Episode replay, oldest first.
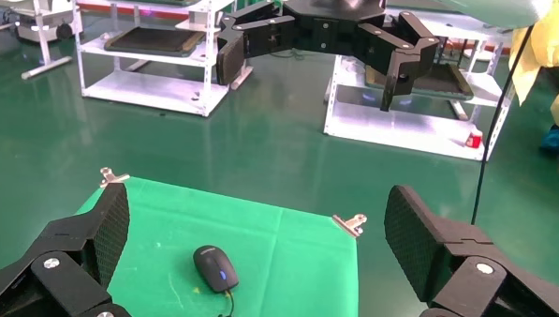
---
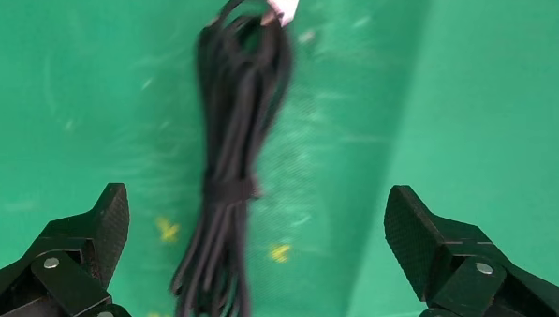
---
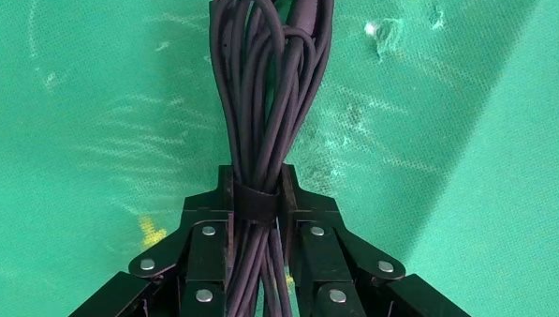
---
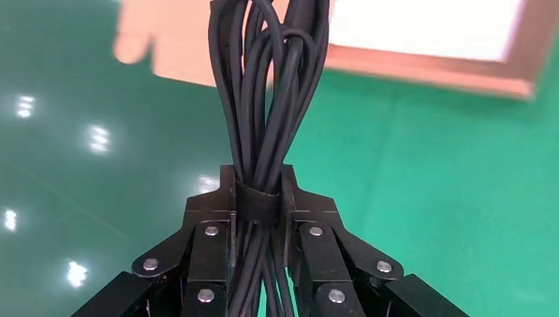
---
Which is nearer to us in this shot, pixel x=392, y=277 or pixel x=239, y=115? pixel x=392, y=277
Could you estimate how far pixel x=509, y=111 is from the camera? 331 mm
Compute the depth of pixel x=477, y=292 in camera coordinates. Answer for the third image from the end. 98 mm
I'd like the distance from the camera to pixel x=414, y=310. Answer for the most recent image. 97 mm
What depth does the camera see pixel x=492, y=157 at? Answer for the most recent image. 338 mm
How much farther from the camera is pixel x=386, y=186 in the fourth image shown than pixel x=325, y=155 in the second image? 158 mm
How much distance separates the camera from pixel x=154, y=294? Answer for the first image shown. 629 mm
